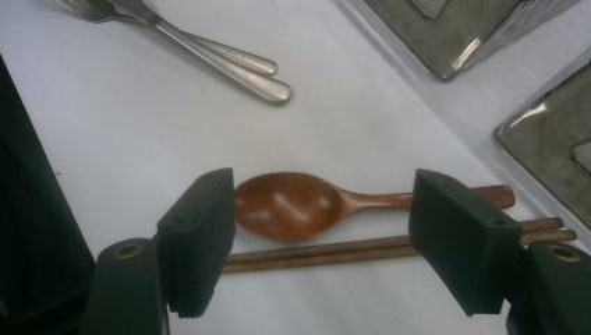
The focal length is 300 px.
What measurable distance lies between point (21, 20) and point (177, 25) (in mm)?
109

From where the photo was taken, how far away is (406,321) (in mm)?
172

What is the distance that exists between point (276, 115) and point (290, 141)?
2.2 cm

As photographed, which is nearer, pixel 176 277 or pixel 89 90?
pixel 176 277

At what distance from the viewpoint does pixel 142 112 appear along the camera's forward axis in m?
0.202

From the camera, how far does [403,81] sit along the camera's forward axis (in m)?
0.233

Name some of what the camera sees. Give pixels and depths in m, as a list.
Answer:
- wooden spoon (292, 205): 0.171 m

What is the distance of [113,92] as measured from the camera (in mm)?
205

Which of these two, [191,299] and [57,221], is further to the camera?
[57,221]

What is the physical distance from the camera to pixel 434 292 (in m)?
0.178

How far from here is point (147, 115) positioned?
0.661ft

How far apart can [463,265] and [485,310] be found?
0.011 meters

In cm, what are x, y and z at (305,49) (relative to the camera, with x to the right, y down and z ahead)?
(0.8, -9.2, 23.5)

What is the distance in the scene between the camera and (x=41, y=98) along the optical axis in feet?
0.651

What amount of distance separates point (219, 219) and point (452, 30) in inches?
7.98

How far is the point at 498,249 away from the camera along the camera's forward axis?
0.067m

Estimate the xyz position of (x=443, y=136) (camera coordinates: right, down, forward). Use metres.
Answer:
(0.108, -0.023, 0.218)

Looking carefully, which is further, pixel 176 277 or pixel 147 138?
pixel 147 138
